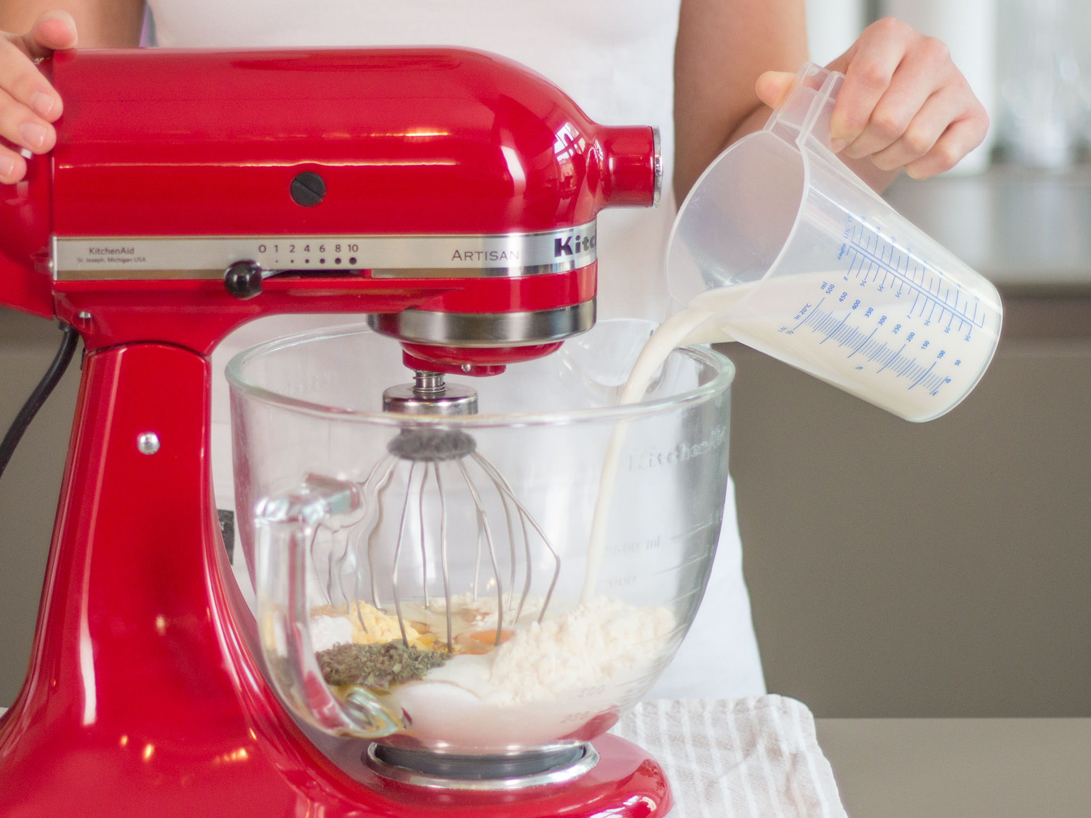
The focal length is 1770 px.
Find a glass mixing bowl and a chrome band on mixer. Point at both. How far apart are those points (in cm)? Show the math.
Glass mixing bowl: at (477, 539), depth ≈ 80.5 cm
Chrome band on mixer: at (327, 256), depth ≈ 75.3 cm
Offset across the image ≈ 13.8 cm
Depth offset = 80.5 − 75.3 = 5.2 cm
Total distance = √(offset across the image² + depth offset²) = √(13.8² + 5.2²) = 14.7 cm
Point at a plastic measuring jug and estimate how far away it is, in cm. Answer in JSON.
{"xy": [827, 269], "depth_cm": 82.7}
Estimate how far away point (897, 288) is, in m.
0.839
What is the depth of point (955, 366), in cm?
85.7
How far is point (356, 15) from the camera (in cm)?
106.5
